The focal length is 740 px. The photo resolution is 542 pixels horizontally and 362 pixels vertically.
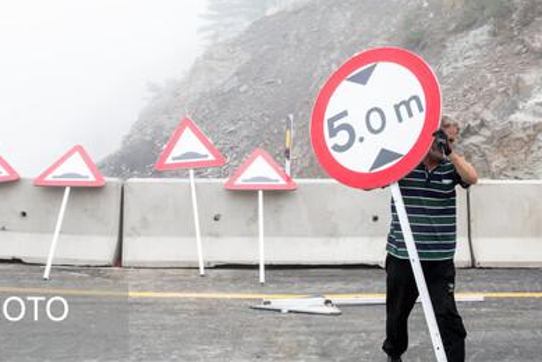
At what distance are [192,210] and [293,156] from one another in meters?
15.7

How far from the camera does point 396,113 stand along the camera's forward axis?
4.66 metres

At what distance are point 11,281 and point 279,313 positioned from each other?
299 centimetres

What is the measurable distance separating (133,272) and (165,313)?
198 cm

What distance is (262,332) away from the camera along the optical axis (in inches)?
235

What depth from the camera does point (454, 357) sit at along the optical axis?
4593mm

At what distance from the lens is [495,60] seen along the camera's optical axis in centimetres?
1932

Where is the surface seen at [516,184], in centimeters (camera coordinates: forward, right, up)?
(887, 291, -4)

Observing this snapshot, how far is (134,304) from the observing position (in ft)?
22.4

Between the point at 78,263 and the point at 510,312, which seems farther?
the point at 78,263

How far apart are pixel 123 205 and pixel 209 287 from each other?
183 cm

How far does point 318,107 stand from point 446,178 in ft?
3.15

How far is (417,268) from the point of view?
15.3 feet

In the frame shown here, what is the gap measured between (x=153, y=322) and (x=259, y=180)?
292cm

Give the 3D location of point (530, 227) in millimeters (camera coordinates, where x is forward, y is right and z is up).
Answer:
(8821, 3054, -547)

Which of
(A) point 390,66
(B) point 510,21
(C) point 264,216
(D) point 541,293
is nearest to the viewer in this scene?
(A) point 390,66

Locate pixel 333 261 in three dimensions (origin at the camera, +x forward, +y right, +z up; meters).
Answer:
(8.70, 0.73, -0.93)

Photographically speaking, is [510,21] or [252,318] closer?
[252,318]

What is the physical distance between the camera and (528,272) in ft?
27.7

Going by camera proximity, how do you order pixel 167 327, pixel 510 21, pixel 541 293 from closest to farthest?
pixel 167 327 → pixel 541 293 → pixel 510 21

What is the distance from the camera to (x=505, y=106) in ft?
56.6

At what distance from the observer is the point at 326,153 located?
4.87 metres

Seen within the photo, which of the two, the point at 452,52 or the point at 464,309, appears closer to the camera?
the point at 464,309
